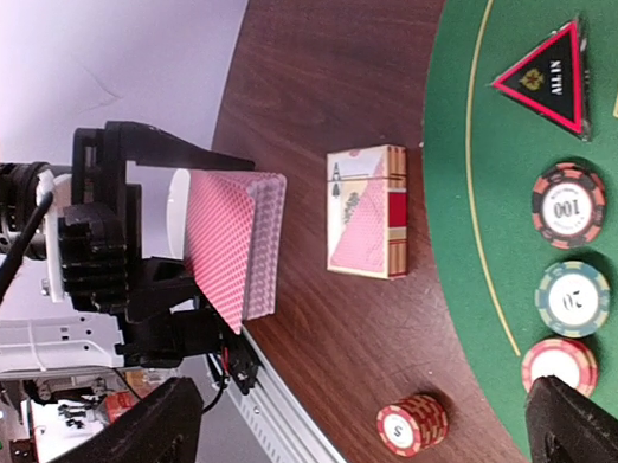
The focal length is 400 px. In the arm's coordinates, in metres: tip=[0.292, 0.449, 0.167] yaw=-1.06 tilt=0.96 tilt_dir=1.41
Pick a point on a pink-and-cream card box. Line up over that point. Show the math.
Pink-and-cream card box: pixel (366, 178)
Where the gripper would land: (563, 317)
Offset right in the image ≈ -0.133 m
Offset up in the image ≈ 0.088 m
Image right, in the arm's axes = (cos(yaw), sin(yaw)) = (cos(-1.06), sin(-1.06)) = (0.489, -0.872)
Image up, in the arm's axes = (-sin(yaw), cos(yaw)) = (0.872, 0.489)
Move = offset right × image right + offset up × image up = -0.133 × (0.489, -0.872) + 0.088 × (0.872, 0.489) = (0.012, 0.159) m
Goal = tip + move = (0.292, 0.449) + (0.012, 0.159) = (0.304, 0.608) m
Distance to move = √(0.012² + 0.159²) = 0.159 m
Lined up before moving (within 0.02 m)? 0.159 ≥ 0.02, so no
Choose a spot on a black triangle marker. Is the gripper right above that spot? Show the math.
Black triangle marker: pixel (547, 81)
Where the gripper would land: (563, 317)
Offset right in the image ≈ 0.002 m
Offset up in the image ≈ 0.124 m
Image right, in the arm's axes = (cos(yaw), sin(yaw)) = (cos(-1.06), sin(-1.06)) = (0.489, -0.872)
Image up, in the arm's axes = (-sin(yaw), cos(yaw)) = (0.872, 0.489)
Move = offset right × image right + offset up × image up = 0.002 × (0.489, -0.872) + 0.124 × (0.872, 0.489) = (0.109, 0.059) m
Goal = tip + move = (0.292, 0.449) + (0.109, 0.059) = (0.401, 0.508) m
Distance to move = √(0.109² + 0.059²) = 0.124 m
Lined up (within 0.02 m)? 0.124 ≥ 0.02, so no
